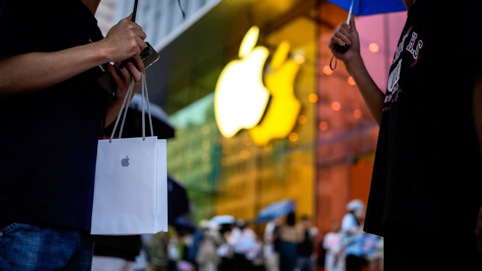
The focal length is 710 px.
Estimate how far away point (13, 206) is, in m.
1.28
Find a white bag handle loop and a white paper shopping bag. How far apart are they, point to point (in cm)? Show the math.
White bag handle loop: pixel (127, 106), depth ~ 147.0 cm
White paper shopping bag: pixel (130, 181), depth ~ 135.6 cm
Gap across the image ~ 15.1 cm
Depth gap = 147.0 - 135.6 = 11.4 cm
Straight-line distance = sqrt(gap across the image**2 + depth gap**2) = sqrt(15.1**2 + 11.4**2) = 18.9 cm
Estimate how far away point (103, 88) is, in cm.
149.3
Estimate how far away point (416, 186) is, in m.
1.30
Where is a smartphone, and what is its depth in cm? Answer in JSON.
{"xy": [146, 60], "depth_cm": 153.0}
